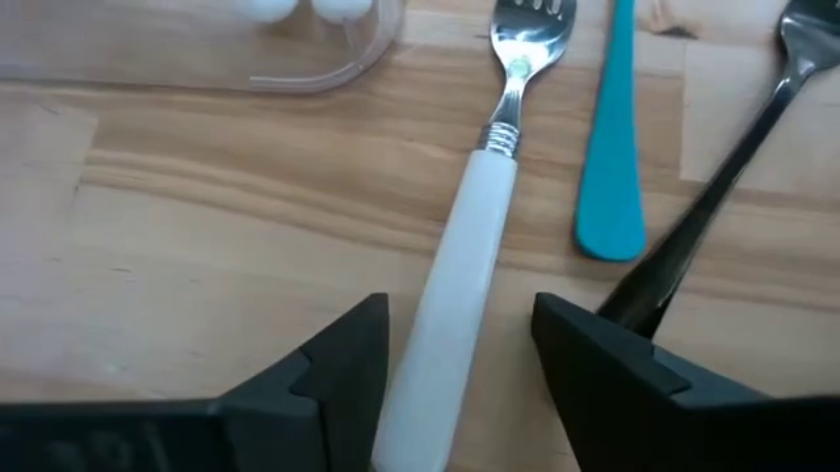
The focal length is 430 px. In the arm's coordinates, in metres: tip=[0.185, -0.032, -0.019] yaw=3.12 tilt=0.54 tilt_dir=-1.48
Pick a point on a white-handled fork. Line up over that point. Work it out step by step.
White-handled fork: at (462, 268)
Going straight down, the gripper lands at: (469, 307)
Gap right in the picture ~ -0.001 m
Gap up in the picture ~ 0.010 m
Picture right, in the arm's axes = (cos(yaw), sin(yaw)) = (cos(3.12), sin(3.12)) = (-1.000, 0.022)
Picture up, in the arm's axes = (-sin(yaw), cos(yaw)) = (-0.022, -1.000)
Move = gap right * picture right + gap up * picture up = -0.001 * (-1.000, 0.022) + 0.010 * (-0.022, -1.000) = (0.001, -0.010) m
Target = tip + move = (0.185, -0.032) + (0.001, -0.010) = (0.186, -0.042) m
Distance to move = sqrt(0.001**2 + (-0.010)**2) = 0.010 m
Lined up before moving (within 0.02 m)? 0.010 < 0.02, so yes
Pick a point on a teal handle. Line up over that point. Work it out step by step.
Teal handle: at (610, 144)
Going straight down, the gripper lands at: (469, 307)
Gap right in the picture ~ 0.040 m
Gap up in the picture ~ 0.045 m
Picture right, in the arm's axes = (cos(yaw), sin(yaw)) = (cos(3.12), sin(3.12)) = (-1.000, 0.022)
Picture up, in the arm's axes = (-sin(yaw), cos(yaw)) = (-0.022, -1.000)
Move = gap right * picture right + gap up * picture up = 0.040 * (-1.000, 0.022) + 0.045 * (-0.022, -1.000) = (-0.041, -0.044) m
Target = tip + move = (0.185, -0.032) + (-0.041, -0.044) = (0.144, -0.076) m
Distance to move = sqrt((-0.041)**2 + (-0.044)**2) = 0.060 m
Lined up before moving (within 0.02 m)? 0.060 >= 0.02, so no
